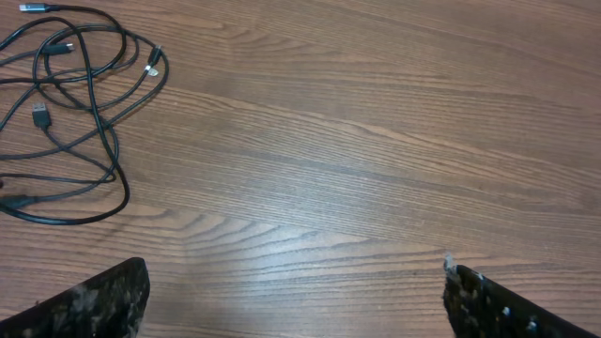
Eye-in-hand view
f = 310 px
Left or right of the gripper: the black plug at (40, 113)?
left
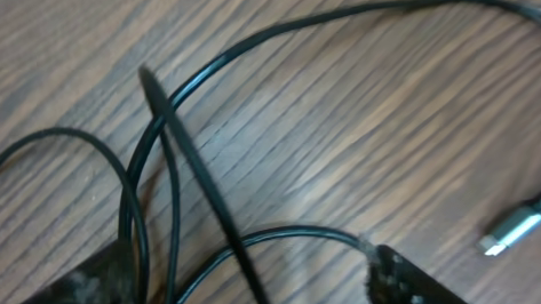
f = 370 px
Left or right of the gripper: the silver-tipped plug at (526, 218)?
right
